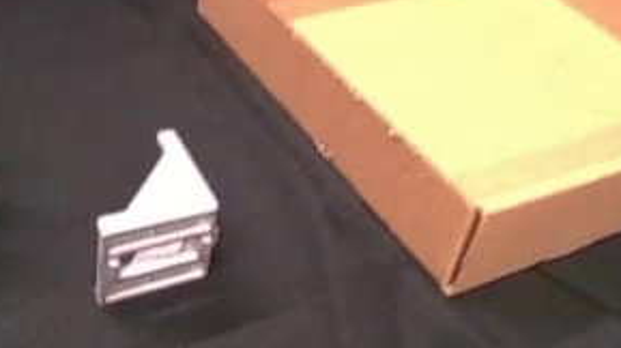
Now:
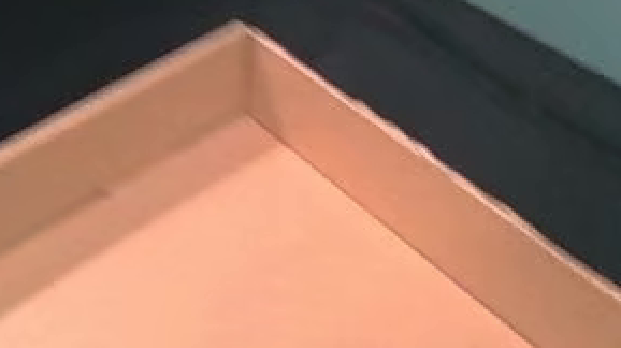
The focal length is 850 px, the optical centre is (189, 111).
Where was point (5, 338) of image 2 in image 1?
[356, 16]
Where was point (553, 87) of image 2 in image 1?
out of view
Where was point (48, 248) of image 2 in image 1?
out of view
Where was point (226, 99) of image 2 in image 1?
out of view
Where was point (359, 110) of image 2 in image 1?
out of view
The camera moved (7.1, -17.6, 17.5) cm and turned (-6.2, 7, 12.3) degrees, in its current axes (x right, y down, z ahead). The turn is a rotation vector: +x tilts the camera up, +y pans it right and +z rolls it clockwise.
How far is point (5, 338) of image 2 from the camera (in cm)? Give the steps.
Match in image 1: (356, 16)
Lens distortion: small
With the camera's turn undone = (356, 16) rotated by (6.2, -7, -12.3) degrees = (219, -99)
Parallax in y = -99 − 338 = -437 px
Pixels from centre = -99 − 111 = -210 px
Depth = (focal length × move down − pixels from centre × move ahead) / parallax = (850 × (-17.6) − (-210) × 17.5) / (-437) = (-14960 − (-3675)) / (-437) = -11285 / (-437) = 25.8 cm
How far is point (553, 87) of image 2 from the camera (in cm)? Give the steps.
Match in image 1: out of view, so can't triangulate
Estimated depth ≈ 33.5 cm
